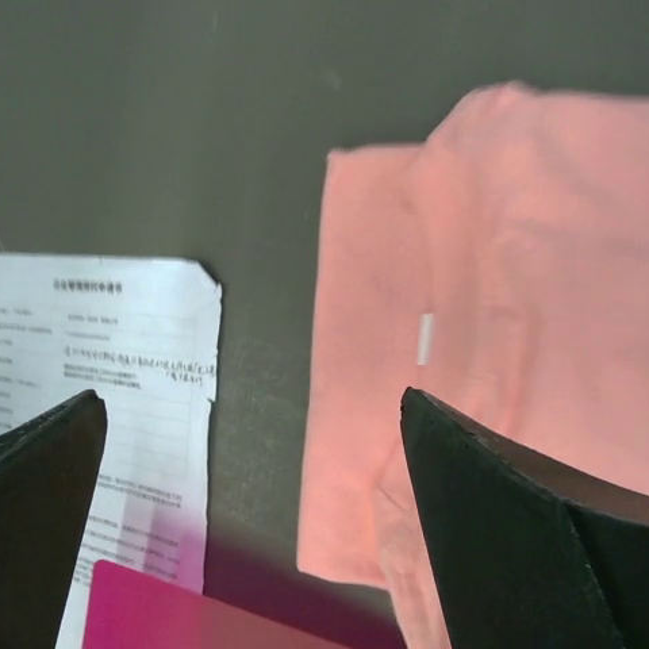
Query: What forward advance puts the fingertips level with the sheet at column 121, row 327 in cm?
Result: 13.8 cm
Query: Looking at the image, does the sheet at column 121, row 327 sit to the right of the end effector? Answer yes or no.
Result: No
